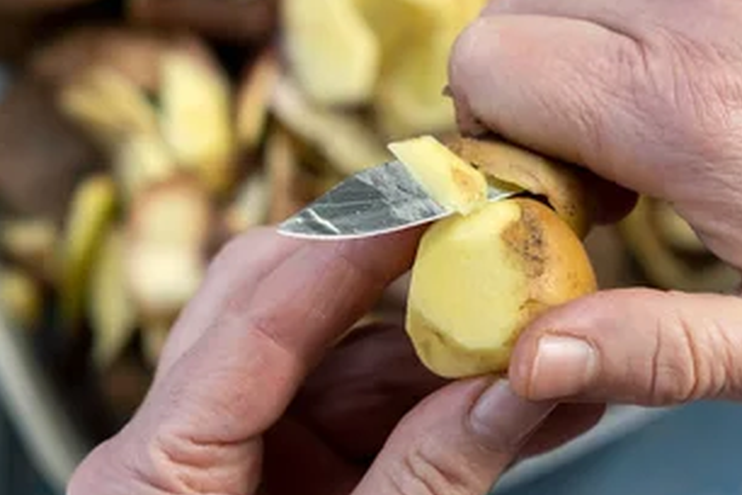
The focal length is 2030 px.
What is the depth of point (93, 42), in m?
0.55
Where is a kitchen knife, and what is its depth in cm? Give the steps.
Position in the image: (374, 207)
Edge pixels: (280, 224), (520, 190)
Size in the image = sqrt((520 - 280)^2 + (224 - 190)^2) = 242 px
Real size ≈ 4.4 cm
Depth = focal length * real size / size in the image = 2030 * 4.4 / 242 = 36.9 cm
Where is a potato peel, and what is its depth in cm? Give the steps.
Position in the image: (200, 120)
Edge pixels: (180, 54), (219, 190)
Size in the image = sqrt((219 - 180)^2 + (190 - 54)^2) = 141 px
Real size ≈ 3.7 cm
Depth = focal length * real size / size in the image = 2030 * 3.7 / 141 = 53.3 cm
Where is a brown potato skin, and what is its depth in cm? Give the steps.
Position in the image: (532, 178)
Edge pixels: (447, 139), (592, 217)
Size in the image = sqrt((592 - 447)^2 + (217 - 139)^2) = 165 px
Real size ≈ 3.1 cm
Depth = focal length * real size / size in the image = 2030 * 3.1 / 165 = 38.1 cm
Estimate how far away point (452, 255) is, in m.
0.36
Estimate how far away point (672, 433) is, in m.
0.59
